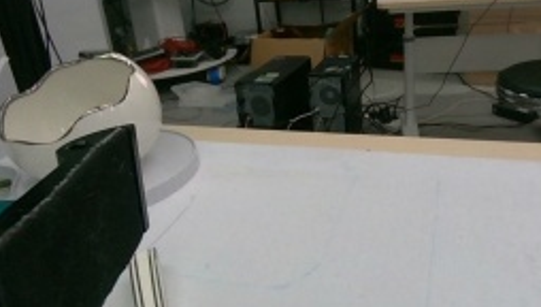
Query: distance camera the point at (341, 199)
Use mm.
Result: Measured from the camera, the point at (341, 199) is 378 millimetres away.
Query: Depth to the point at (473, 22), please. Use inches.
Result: Looking through the camera, the point at (473, 22) is about 72.4 inches away.
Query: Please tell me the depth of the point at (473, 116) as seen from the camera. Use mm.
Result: The point at (473, 116) appears at a camera distance of 2079 millimetres.
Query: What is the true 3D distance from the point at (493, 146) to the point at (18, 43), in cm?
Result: The actual distance between the point at (493, 146) and the point at (18, 43) is close to 135.6 centimetres.
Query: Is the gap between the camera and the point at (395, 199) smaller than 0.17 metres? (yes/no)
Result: No.
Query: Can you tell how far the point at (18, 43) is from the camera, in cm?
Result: The estimated depth of the point at (18, 43) from the camera is 136.7 centimetres.
